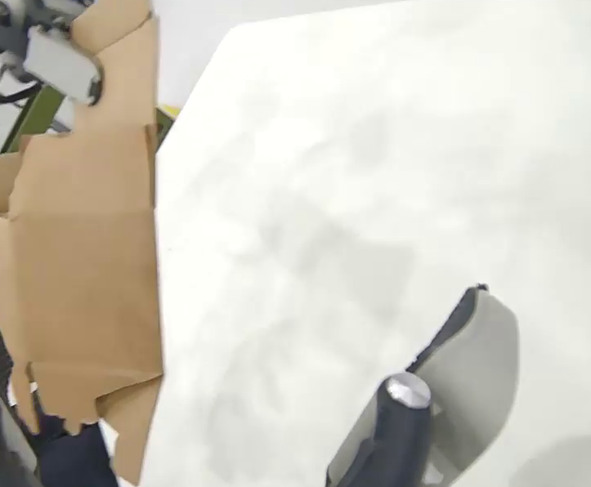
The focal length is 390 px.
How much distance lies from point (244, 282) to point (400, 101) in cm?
22.1

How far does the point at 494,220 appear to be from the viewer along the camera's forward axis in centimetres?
28.4

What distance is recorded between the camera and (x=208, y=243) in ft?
1.546

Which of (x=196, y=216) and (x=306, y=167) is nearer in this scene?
(x=306, y=167)

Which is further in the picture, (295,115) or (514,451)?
(295,115)

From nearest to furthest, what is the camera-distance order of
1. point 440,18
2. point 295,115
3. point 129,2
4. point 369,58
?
1. point 129,2
2. point 440,18
3. point 369,58
4. point 295,115

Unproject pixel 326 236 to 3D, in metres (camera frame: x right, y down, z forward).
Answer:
(0.023, -0.005, 0.365)

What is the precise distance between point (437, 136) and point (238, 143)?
0.262 metres

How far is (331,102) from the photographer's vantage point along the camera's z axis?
43.1 centimetres

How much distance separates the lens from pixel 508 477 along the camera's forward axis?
0.721 ft

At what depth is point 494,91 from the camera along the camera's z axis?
12.64 inches

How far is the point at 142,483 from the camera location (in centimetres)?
38.0

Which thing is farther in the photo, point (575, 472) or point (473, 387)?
point (575, 472)

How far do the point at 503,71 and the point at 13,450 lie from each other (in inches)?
14.51

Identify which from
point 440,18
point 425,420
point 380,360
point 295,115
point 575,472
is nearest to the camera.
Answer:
point 425,420

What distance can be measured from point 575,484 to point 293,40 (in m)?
0.517

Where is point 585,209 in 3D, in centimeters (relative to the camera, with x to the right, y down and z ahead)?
(16.3, -1.9, 25.5)

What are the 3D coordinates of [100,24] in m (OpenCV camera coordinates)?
(-0.098, -0.113, 0.186)

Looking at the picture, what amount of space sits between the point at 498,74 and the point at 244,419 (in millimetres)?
341

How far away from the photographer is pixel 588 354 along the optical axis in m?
0.225

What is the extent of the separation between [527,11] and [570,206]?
0.166 metres

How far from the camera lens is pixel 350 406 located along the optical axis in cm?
28.8

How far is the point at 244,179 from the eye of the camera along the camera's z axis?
47.8cm
